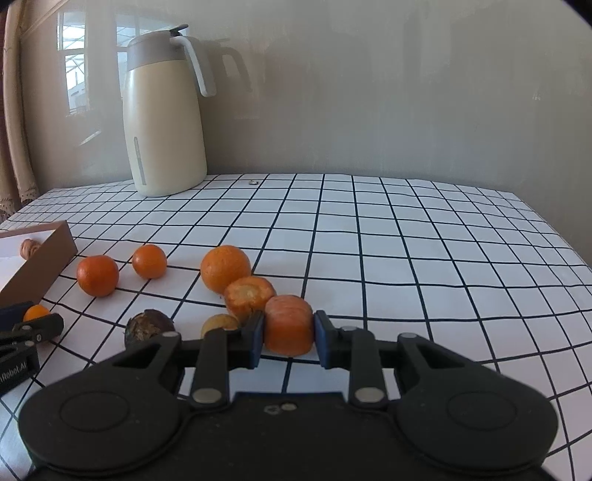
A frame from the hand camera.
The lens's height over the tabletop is 14.7 centimeters.
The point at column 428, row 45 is 24.5 centimeters above the tabletop.
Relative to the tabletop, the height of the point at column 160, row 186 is 2.0 centimeters.
